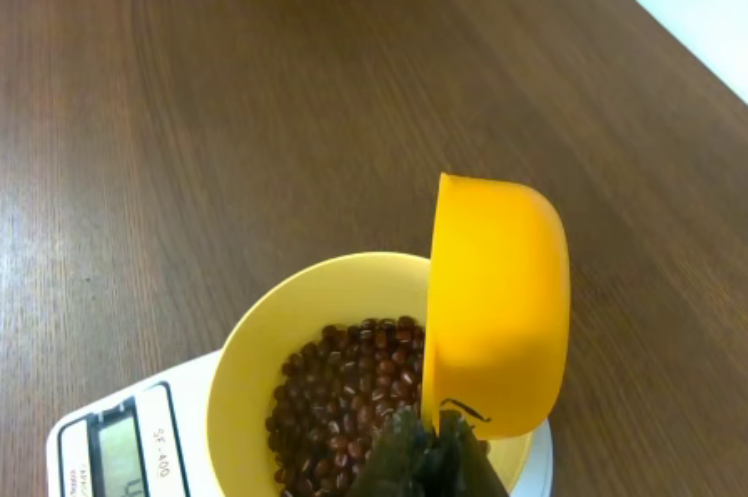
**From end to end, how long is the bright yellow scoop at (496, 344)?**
0.058 metres

